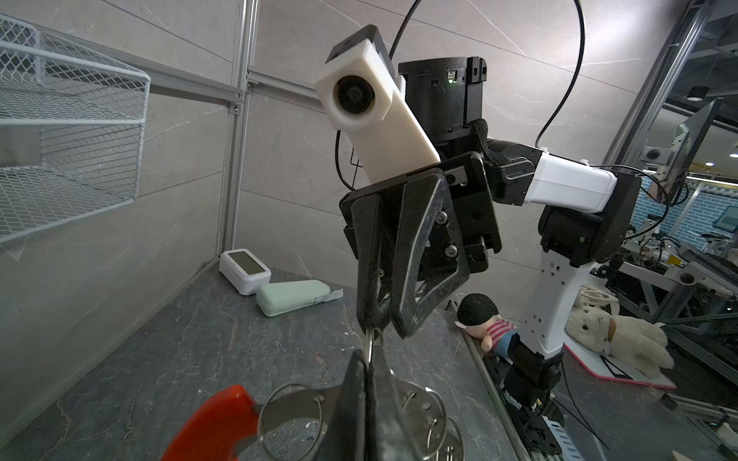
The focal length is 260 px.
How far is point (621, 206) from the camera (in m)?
0.354
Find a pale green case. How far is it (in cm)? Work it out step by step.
Location: (283, 296)
Opposite edges: (258, 303), (326, 284)
Span in pixels = √((326 − 258)² + (303 − 284)²) = 71 px
Real span ≈ 16.8 cm
Distance from the camera = focal length × real span ÷ span in pixels = 260 × 16.8 ÷ 71 = 61.5 cm
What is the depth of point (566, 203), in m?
0.338
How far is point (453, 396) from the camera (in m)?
0.522
